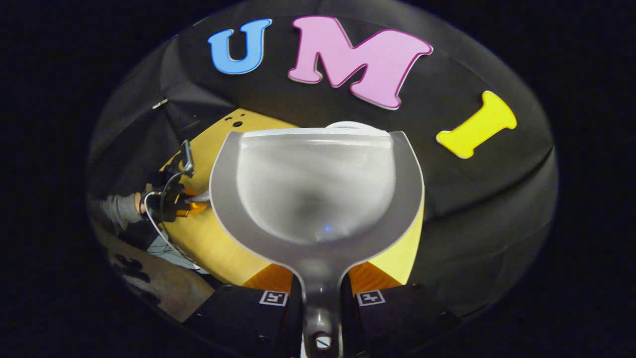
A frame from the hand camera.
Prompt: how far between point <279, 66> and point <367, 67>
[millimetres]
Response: approx. 288 mm

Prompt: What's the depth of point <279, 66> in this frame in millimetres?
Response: approx. 375 mm

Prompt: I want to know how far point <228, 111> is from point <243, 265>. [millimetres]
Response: approx. 828 mm

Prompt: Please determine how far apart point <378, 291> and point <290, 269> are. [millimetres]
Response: approx. 63 mm

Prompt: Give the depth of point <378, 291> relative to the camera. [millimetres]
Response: approx. 66 mm

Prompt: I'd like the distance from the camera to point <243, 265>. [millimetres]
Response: approx. 334 mm

